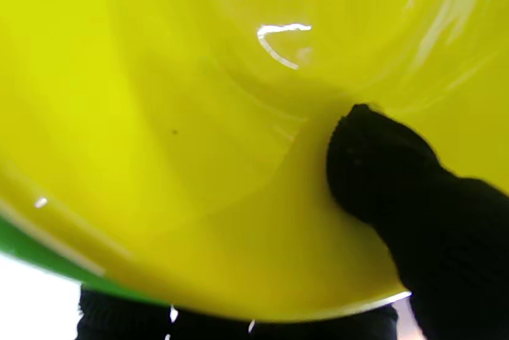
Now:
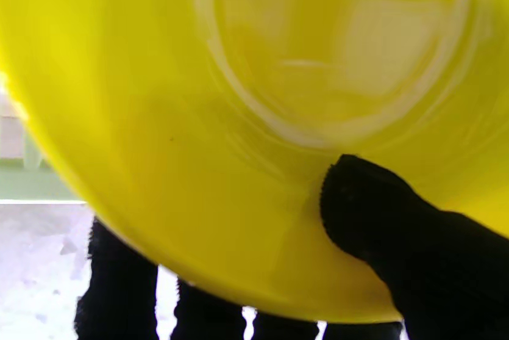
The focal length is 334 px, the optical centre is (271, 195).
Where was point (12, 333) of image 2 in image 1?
out of view
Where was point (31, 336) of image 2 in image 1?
out of view
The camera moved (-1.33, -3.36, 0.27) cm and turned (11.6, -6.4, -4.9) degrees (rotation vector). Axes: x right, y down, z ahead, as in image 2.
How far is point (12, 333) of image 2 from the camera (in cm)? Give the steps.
Match in image 1: out of view, so can't triangulate
Depth by eye ≈ 25.3 cm
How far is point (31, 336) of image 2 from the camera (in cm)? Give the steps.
Match in image 1: out of view, so can't triangulate
Depth by eye ≈ 25.7 cm
